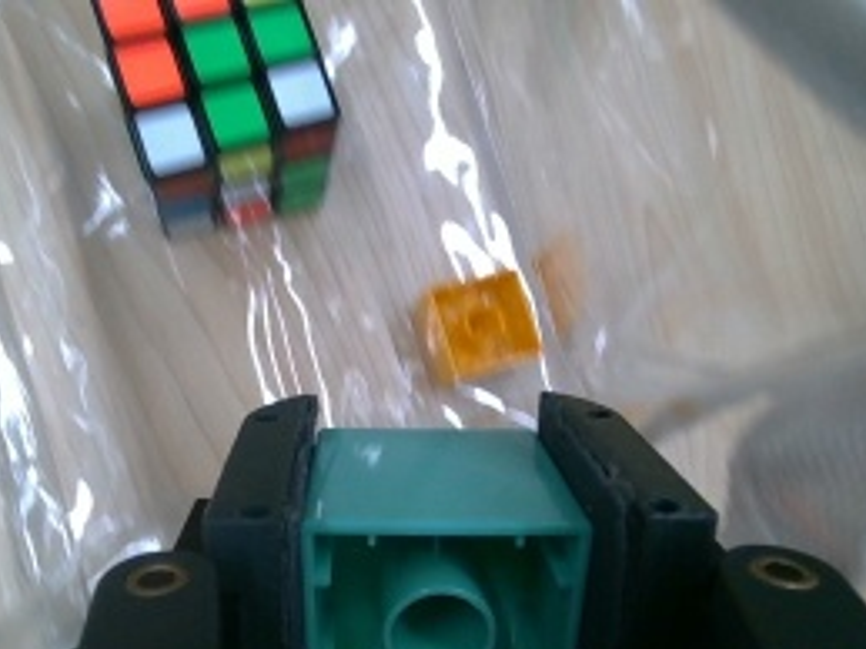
what's the real distance the colour cube at <219, 102> to the small orange brick at <479, 322>
10.5 centimeters
Who is nearer to the camera, the teal brick at <439, 587> or the colour cube at <219, 102>?
the teal brick
Before the grasp: does the small orange brick at <479, 322> fit within a 2 centimeters grip aperture? Answer yes or no.
no
Please tell me the depth of the small orange brick at <479, 322> as seen from the camera.
24.1 centimeters
